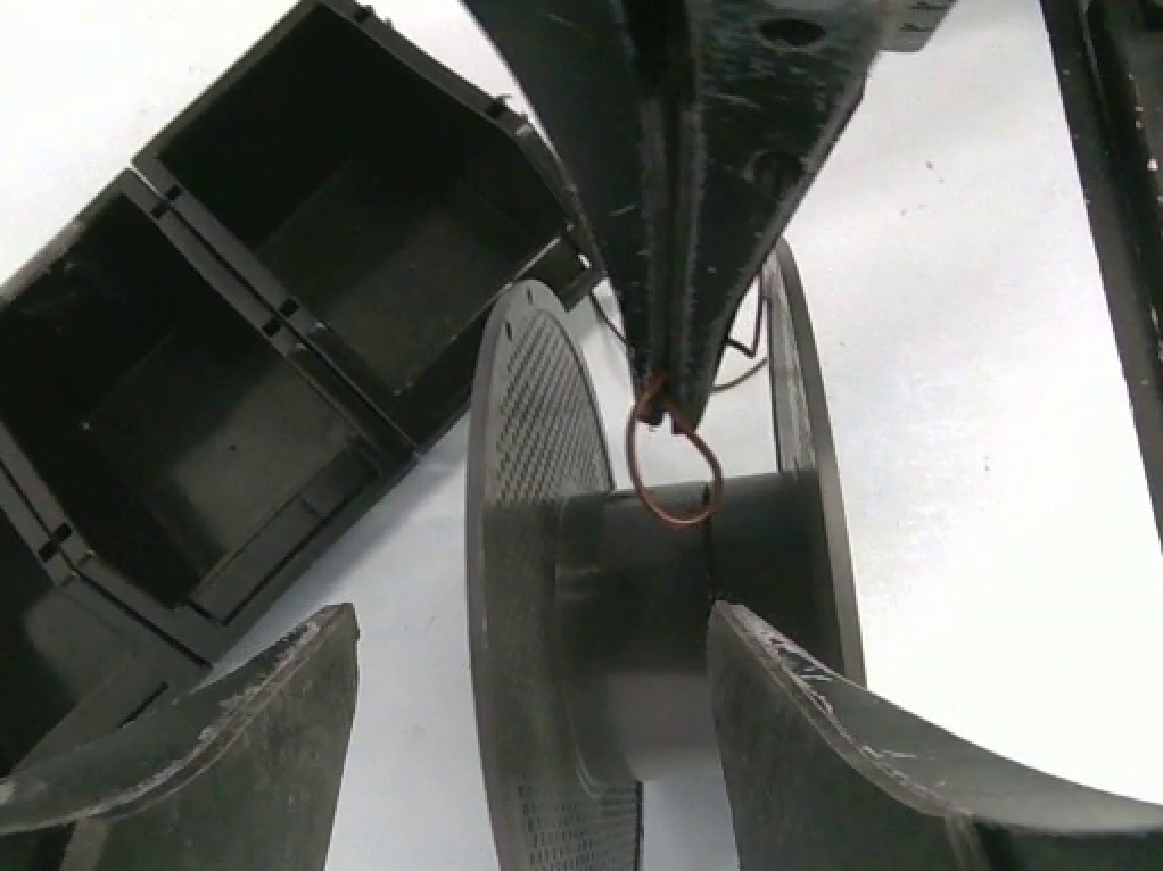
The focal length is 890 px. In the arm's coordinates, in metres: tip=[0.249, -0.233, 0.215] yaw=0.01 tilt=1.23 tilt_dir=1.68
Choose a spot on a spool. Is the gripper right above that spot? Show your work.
Spool: at (592, 594)
Where the gripper would land: (619, 689)
Gap right in the image ≈ -0.006 m
Gap up in the image ≈ 0.024 m
Image right, in the arm's axes = (cos(yaw), sin(yaw)) = (cos(0.01), sin(0.01)) = (1.000, 0.010)
Image up, in the arm's axes = (-sin(yaw), cos(yaw)) = (-0.010, 1.000)
Move = gap right · image right + gap up · image up = -0.006 · (1.000, 0.010) + 0.024 · (-0.010, 1.000) = (-0.006, 0.024) m
Target = tip + move = (0.249, -0.233) + (-0.006, 0.024) = (0.243, -0.209) m
Length of the move = √((-0.006)² + 0.024²) = 0.025 m
Lined up (within 0.02 m)? 0.025 ≥ 0.02, so no
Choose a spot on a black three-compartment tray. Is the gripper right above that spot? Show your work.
Black three-compartment tray: at (228, 355)
Where the gripper would land: (619, 689)
Gap right in the image ≈ -0.214 m
Gap up in the image ≈ 0.190 m
Image right, in the arm's axes = (cos(yaw), sin(yaw)) = (cos(0.01), sin(0.01)) = (1.000, 0.010)
Image up, in the arm's axes = (-sin(yaw), cos(yaw)) = (-0.010, 1.000)
Move = gap right · image right + gap up · image up = -0.214 · (1.000, 0.010) + 0.190 · (-0.010, 1.000) = (-0.216, 0.188) m
Target = tip + move = (0.249, -0.233) + (-0.216, 0.188) = (0.033, -0.045) m
Length of the move = √((-0.216)² + 0.188²) = 0.286 m
Lined up (within 0.02 m)? 0.286 ≥ 0.02, so no
